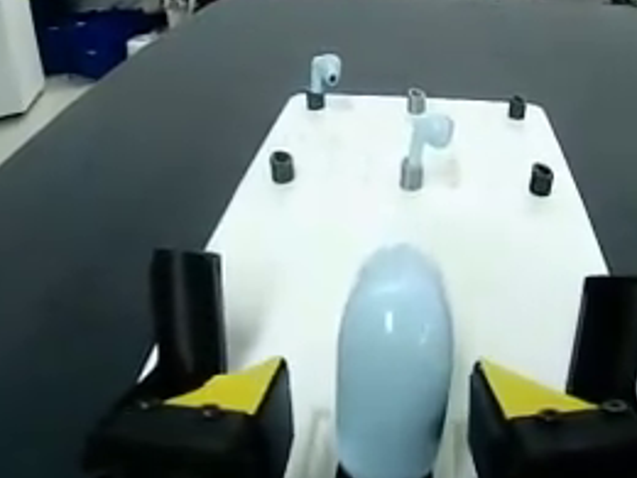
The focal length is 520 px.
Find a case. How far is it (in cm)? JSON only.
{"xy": [395, 361], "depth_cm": 9.5}
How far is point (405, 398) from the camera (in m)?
0.09
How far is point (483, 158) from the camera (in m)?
0.26
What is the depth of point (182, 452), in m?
0.07
